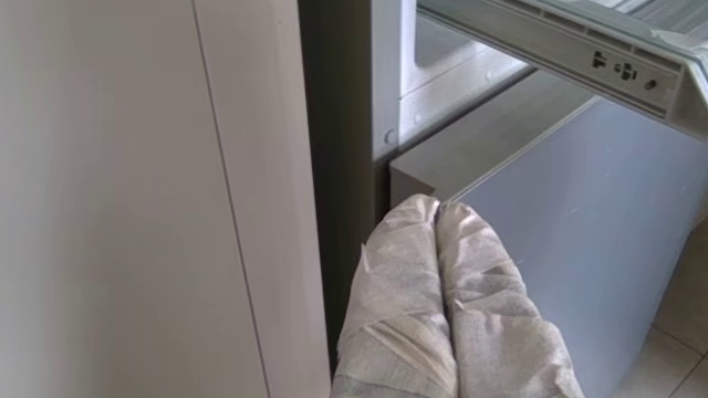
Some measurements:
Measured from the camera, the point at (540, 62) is 47 cm away.
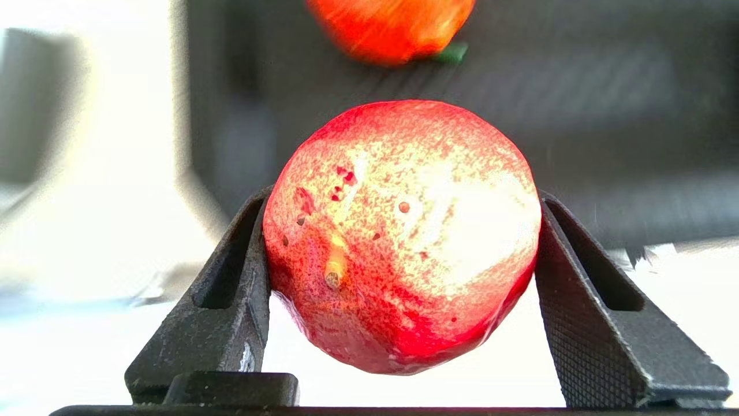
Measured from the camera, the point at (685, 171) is 17 cm away.
